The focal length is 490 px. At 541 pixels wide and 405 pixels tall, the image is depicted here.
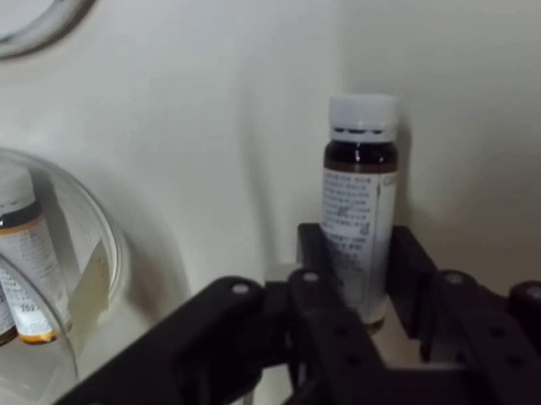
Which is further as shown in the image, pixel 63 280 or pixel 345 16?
pixel 63 280

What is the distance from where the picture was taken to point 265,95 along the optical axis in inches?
7.67

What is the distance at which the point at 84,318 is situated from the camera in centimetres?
23.4

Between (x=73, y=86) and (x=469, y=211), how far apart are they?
174 millimetres

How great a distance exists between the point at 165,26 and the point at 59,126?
0.062m

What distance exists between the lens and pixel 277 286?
0.434ft

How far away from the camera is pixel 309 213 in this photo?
0.216m

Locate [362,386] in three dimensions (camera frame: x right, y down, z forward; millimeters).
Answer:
(15, 30, 80)

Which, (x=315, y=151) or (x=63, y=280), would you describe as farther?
(x=63, y=280)

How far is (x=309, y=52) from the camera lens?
0.614 feet

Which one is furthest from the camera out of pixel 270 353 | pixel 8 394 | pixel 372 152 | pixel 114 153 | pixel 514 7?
pixel 8 394

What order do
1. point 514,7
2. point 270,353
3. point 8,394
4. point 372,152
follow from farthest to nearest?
point 8,394 → point 514,7 → point 372,152 → point 270,353

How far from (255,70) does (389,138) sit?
0.213 feet

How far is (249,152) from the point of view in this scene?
20.5 cm

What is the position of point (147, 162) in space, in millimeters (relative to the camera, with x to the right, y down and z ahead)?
(-53, -17, 208)

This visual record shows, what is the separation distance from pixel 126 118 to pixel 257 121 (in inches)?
2.12

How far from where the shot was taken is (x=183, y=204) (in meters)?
0.216

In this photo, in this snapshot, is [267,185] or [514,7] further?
[267,185]

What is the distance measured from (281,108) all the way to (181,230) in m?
0.072

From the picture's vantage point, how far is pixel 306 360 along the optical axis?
104 mm

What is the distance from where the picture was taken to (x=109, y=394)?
85mm

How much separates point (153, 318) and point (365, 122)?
15.3cm

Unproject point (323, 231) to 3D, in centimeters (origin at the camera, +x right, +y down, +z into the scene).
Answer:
(1.7, 0.9, 15.9)
